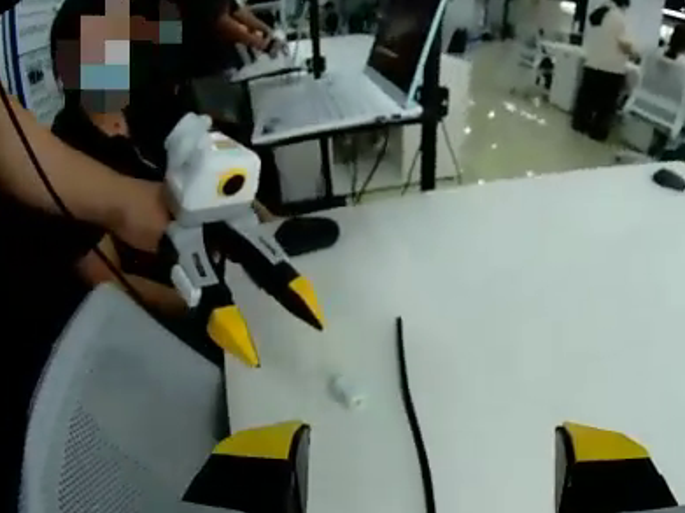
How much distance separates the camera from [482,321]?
0.396 meters

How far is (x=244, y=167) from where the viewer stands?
284 millimetres

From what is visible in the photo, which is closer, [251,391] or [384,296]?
[251,391]

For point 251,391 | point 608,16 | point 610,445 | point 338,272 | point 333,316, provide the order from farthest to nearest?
point 608,16, point 338,272, point 333,316, point 251,391, point 610,445

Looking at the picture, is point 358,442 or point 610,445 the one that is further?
point 358,442

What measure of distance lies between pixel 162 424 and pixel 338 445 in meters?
0.162

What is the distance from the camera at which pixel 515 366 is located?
13.38 inches

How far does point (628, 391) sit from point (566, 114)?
3.943 m

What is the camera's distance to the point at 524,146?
2642mm

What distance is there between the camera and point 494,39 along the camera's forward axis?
4.567 metres

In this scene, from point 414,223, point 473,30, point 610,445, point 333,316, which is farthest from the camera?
point 473,30

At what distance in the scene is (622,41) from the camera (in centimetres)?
208.0

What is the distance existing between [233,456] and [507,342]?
0.351 meters

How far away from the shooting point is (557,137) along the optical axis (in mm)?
2796

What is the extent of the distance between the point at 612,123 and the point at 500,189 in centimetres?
306.8

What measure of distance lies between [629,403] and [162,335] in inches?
18.67

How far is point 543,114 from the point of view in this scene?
3278 mm

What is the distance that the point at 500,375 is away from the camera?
33.6 centimetres

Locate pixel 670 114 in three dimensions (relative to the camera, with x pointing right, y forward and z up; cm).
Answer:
(222.2, 168.7, 101.7)

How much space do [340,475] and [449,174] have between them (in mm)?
2115

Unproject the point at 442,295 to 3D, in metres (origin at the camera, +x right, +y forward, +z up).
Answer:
(0.120, 0.435, -0.047)

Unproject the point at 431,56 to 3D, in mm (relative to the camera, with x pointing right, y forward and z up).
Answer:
(146, 581, 358)

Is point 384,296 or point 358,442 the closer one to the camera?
point 358,442
